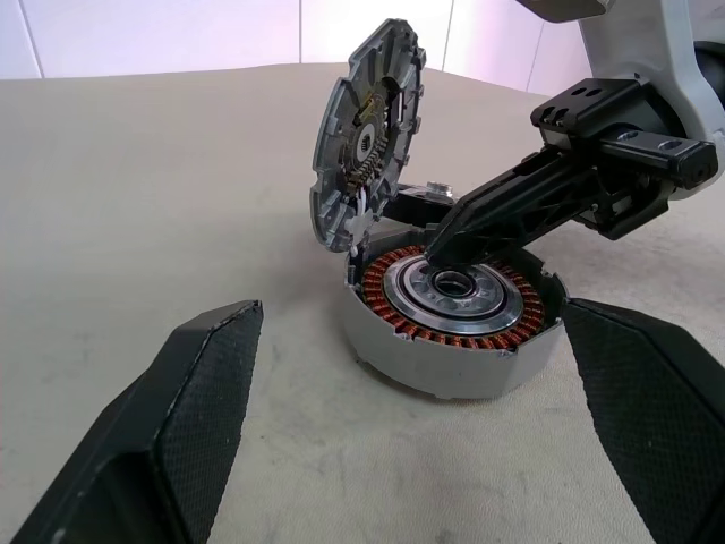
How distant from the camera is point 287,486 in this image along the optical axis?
0.122m

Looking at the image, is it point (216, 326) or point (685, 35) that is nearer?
point (216, 326)

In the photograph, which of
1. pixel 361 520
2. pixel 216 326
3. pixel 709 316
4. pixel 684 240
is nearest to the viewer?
pixel 216 326

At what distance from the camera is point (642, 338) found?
0.073 meters

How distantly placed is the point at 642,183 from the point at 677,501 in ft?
0.437

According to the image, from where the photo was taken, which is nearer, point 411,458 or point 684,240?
point 411,458

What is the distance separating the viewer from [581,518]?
12.0 cm

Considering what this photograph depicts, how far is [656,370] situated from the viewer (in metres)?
0.069

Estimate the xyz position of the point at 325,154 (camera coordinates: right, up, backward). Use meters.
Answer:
(-0.011, 0.035, -0.127)

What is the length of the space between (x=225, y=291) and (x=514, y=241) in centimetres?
12.1

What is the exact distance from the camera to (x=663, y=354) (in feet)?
0.227

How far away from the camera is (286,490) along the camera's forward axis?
122 mm

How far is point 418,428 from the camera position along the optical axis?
0.465 feet

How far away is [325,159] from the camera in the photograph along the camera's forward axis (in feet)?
0.420

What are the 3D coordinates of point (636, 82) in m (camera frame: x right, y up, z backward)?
(0.097, 0.069, -0.157)

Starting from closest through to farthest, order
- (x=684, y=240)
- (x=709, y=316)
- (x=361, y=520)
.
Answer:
(x=361, y=520) < (x=709, y=316) < (x=684, y=240)

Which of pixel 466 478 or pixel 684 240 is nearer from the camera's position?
pixel 466 478

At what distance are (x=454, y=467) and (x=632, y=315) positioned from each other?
7.4 centimetres

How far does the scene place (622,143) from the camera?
150 mm

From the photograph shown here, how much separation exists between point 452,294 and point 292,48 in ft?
2.246

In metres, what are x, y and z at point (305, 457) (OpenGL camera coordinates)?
(-0.017, -0.053, -0.131)

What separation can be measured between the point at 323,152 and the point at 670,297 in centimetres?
18.9

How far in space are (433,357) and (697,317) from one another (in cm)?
14.2
